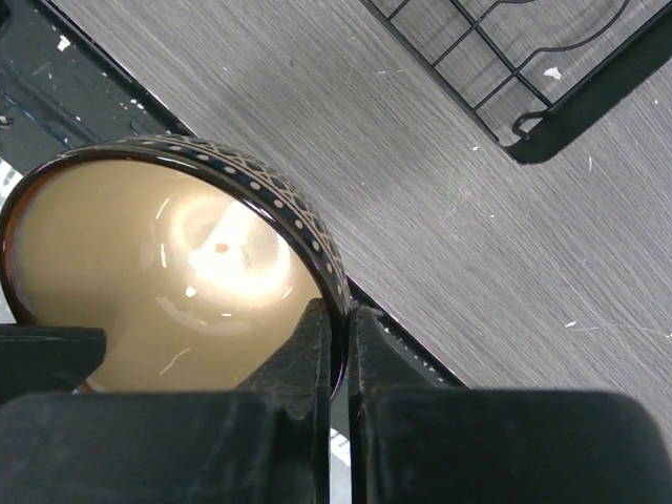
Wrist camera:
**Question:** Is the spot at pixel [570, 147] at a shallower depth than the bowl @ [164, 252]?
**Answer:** no

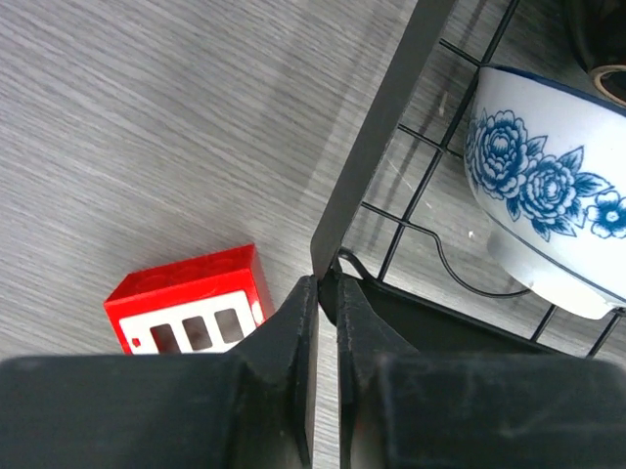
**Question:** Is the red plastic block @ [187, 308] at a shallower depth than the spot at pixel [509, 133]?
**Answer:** no

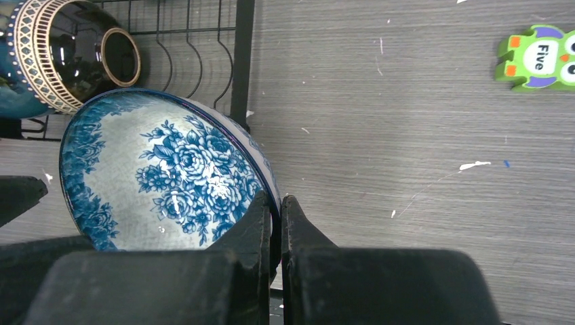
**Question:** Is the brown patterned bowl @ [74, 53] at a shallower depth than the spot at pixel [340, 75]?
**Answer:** yes

